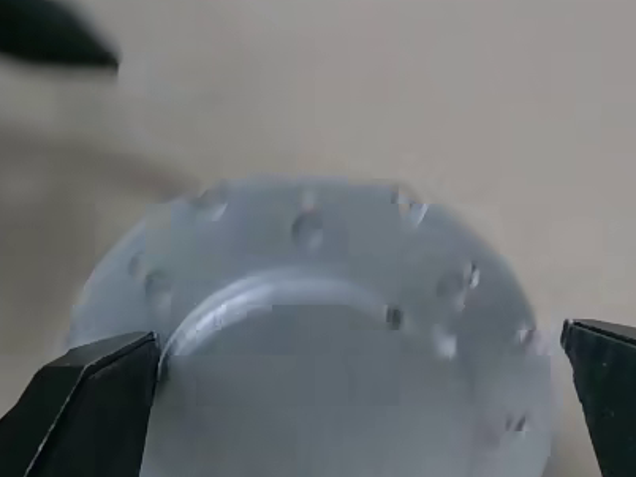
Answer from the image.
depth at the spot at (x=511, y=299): 104 millimetres
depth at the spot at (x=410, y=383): 100 millimetres
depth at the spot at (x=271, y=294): 98 millimetres
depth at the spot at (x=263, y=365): 99 millimetres
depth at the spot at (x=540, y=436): 106 millimetres
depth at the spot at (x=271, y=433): 100 millimetres
